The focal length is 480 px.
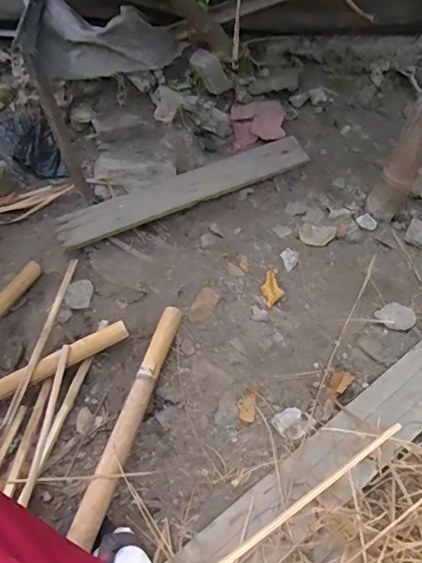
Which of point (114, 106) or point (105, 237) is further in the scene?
point (114, 106)

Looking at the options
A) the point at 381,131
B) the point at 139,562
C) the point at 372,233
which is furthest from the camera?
the point at 381,131

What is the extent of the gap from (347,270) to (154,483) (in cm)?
56.2

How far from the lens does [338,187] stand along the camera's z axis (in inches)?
43.66

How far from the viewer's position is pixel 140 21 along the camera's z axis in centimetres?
119.5

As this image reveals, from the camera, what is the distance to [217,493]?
77.1cm

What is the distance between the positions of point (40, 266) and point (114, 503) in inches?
20.18

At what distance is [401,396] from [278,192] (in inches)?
20.23

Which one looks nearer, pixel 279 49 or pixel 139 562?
pixel 139 562

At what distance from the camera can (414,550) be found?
2.174 feet

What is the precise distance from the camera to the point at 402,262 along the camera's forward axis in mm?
998

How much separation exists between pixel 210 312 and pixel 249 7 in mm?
684

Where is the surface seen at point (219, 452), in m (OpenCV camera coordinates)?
(0.015, 0.298, 0.820)

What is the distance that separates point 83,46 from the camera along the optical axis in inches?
46.95

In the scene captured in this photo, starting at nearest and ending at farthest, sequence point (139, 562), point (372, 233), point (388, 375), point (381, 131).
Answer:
point (139, 562)
point (388, 375)
point (372, 233)
point (381, 131)

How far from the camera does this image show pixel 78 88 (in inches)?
48.21

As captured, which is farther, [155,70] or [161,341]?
[155,70]

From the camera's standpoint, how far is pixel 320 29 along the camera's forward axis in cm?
129.8

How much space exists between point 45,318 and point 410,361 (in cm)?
71.6

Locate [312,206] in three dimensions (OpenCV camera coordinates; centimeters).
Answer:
(22.5, -16.4, 108.1)

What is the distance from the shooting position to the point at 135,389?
2.716ft

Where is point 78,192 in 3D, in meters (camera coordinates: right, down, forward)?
(-0.313, -0.209, 1.124)

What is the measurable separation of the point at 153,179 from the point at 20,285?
0.379m
